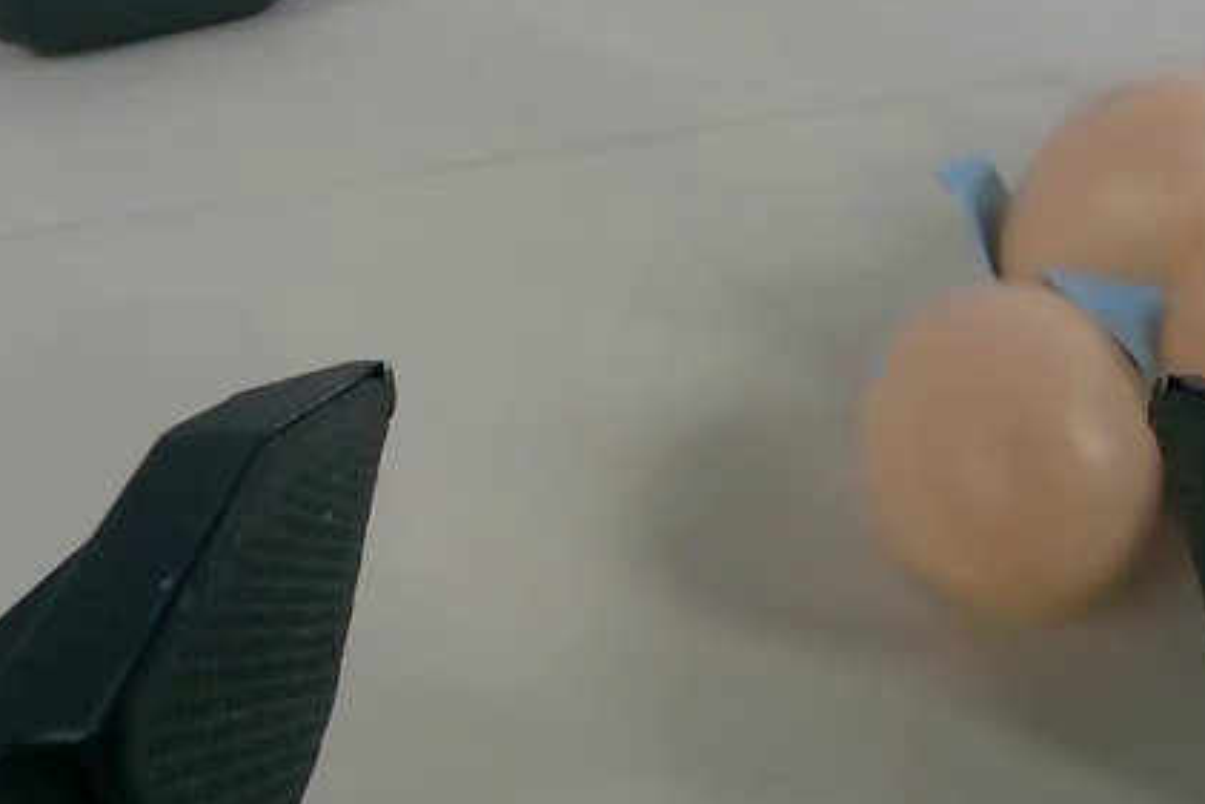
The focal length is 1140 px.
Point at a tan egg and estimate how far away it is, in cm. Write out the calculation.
Position in the image: (1014, 473)
Opposite edges: (967, 293), (1047, 612)
Apparent size = √((1047 - 967)² + (612 - 293)²) = 329 px
Actual size ≈ 4.4 cm
Depth = focal length × actual size / apparent size = 1140 × 4.4 / 329 = 15.2 cm
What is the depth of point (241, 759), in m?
0.07
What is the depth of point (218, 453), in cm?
7.4
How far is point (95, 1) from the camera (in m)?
0.30
